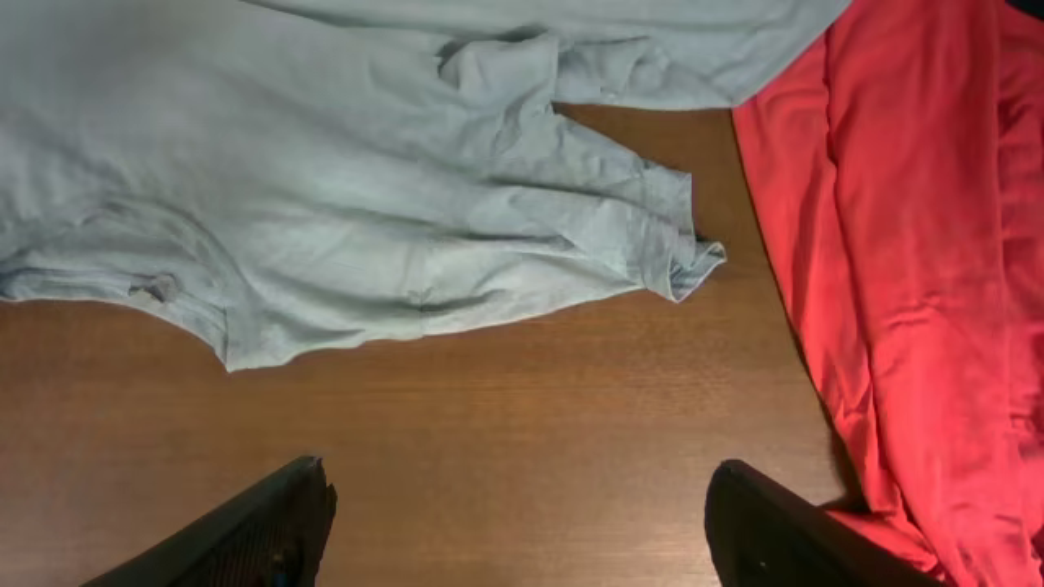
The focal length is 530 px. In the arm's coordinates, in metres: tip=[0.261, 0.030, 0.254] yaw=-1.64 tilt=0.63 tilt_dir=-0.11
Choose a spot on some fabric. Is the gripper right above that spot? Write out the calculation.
Fabric: at (889, 132)
Where the gripper would land: (505, 422)
Error right in the picture: about 0.276 m
Error up in the picture: about 0.208 m
Picture right, in the arm's axes = (cos(yaw), sin(yaw)) = (cos(-1.64), sin(-1.64)) = (-0.069, -0.998)
Picture up, in the arm's axes = (-sin(yaw), cos(yaw)) = (0.998, -0.069)
Move = error right * picture right + error up * picture up = 0.276 * (-0.069, -0.998) + 0.208 * (0.998, -0.069) = (0.189, -0.290) m
Target = tip + move = (0.261, 0.030) + (0.189, -0.290) = (0.450, -0.260) m
Distance to move = sqrt(0.189^2 + (-0.290)^2) = 0.346 m
Lined up (within 0.02 m)? 0.346 >= 0.02, so no
